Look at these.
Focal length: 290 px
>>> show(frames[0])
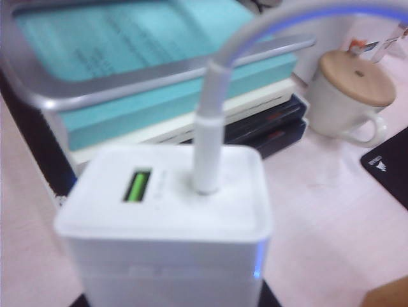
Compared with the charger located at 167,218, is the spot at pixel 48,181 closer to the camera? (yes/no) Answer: No
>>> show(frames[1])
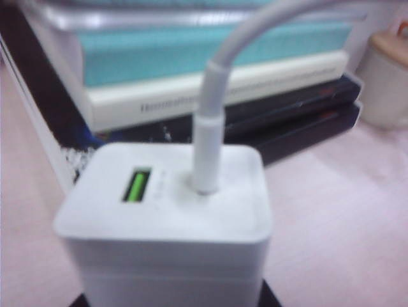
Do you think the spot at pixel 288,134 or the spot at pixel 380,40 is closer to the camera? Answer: The spot at pixel 288,134
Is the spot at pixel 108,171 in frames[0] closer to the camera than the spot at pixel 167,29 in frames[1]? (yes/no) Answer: Yes
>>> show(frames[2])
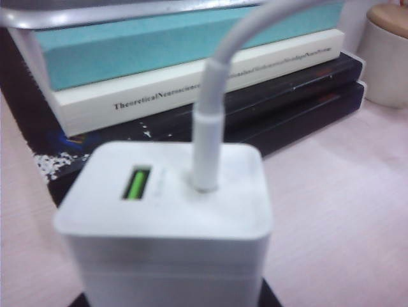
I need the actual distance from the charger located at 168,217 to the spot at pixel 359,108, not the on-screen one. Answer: 0.297 m
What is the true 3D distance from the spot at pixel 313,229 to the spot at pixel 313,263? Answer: 0.023 m
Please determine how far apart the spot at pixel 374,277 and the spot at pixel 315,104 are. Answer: 0.148 m
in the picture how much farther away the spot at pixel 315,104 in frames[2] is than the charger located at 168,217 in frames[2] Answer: 0.196 m
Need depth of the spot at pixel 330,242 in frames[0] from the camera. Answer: 0.299 m
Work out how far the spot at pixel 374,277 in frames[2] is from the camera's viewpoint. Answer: 0.167 m
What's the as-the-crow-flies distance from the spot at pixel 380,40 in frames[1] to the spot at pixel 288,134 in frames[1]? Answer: 0.157 m
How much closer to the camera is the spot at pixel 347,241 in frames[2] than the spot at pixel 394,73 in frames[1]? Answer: 0.115 m
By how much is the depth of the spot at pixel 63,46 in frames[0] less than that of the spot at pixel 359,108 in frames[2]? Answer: 0.068 m
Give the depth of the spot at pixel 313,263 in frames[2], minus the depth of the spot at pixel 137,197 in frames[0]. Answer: 0.098 m
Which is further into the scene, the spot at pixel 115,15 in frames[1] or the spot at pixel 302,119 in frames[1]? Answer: The spot at pixel 302,119 in frames[1]
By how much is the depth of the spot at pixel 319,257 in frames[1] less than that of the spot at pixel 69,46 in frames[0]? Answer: 0.048 m
